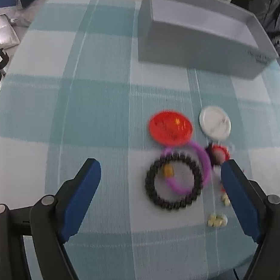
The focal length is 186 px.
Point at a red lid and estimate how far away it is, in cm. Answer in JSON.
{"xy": [171, 127], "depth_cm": 18.1}
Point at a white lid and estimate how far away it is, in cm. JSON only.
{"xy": [215, 123], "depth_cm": 20.6}
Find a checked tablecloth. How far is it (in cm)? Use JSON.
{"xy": [46, 121], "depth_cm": 15.2}
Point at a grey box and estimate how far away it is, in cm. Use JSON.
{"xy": [199, 43], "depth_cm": 19.0}
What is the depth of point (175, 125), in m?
0.183
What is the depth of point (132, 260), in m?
0.123
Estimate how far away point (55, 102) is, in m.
0.162
